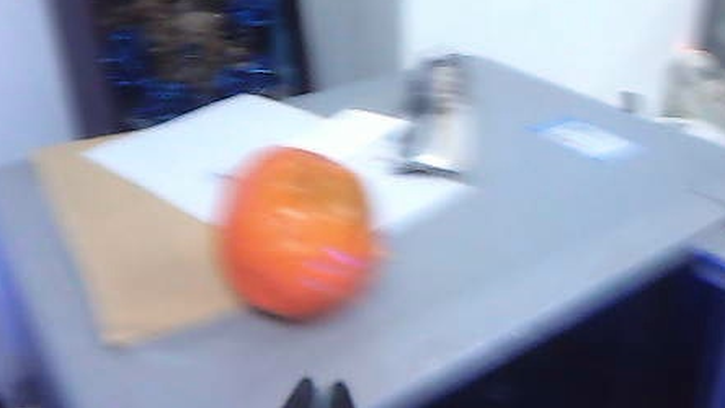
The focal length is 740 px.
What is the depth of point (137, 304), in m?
0.356
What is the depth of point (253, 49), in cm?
74.1
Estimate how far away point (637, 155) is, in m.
0.519
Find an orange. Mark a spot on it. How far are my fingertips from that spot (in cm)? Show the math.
Where the fingertips would meet: pixel (322, 393), depth ~ 9.5 cm
Orange: pixel (296, 232), depth ~ 31.4 cm
Ahead = object depth - fingertip depth = 31.4 - 9.5 = 21.9 cm
Right of the fingertips ~ -3.3 cm
Down from the fingertips ~ 2.0 cm
Total distance = sqrt(ahead**2 + right**2 + down**2) = sqrt(21.9**2 + (-3.3)**2 + 2.0**2) = 22.2 cm
